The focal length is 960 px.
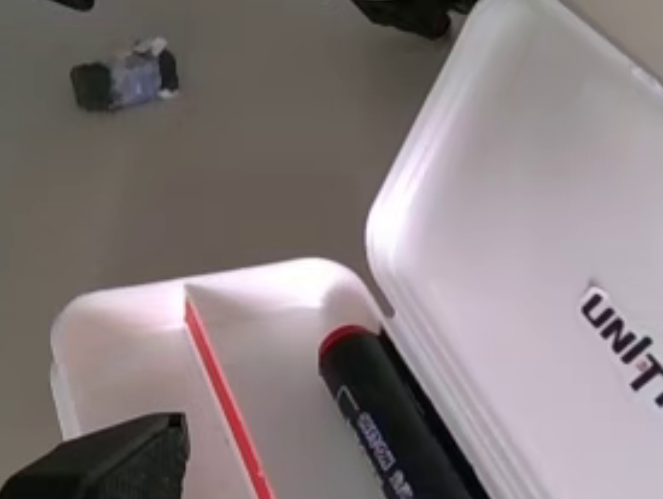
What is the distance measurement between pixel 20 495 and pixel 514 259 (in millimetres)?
171

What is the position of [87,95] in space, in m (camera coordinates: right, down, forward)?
(-0.090, -0.057, 0.368)

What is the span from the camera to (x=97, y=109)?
0.370m

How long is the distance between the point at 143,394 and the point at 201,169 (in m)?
0.113

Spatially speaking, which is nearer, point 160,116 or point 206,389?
point 206,389

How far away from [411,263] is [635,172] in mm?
80

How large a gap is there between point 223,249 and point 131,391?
71 millimetres

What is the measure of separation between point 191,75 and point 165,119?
0.111 feet

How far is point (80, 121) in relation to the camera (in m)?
0.363

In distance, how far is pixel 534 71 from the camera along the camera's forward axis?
233mm

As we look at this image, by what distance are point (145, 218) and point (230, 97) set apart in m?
0.082

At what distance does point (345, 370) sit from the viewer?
249 mm

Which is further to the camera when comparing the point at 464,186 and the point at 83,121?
the point at 83,121

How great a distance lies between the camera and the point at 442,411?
0.774 feet

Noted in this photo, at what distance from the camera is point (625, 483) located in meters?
0.193

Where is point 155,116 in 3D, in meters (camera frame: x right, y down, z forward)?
(-0.066, -0.049, 0.370)

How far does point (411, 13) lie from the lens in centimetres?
37.4

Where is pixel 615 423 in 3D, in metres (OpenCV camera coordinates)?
(0.061, 0.037, 0.197)

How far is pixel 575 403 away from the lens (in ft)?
0.683

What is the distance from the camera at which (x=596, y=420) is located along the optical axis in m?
0.202
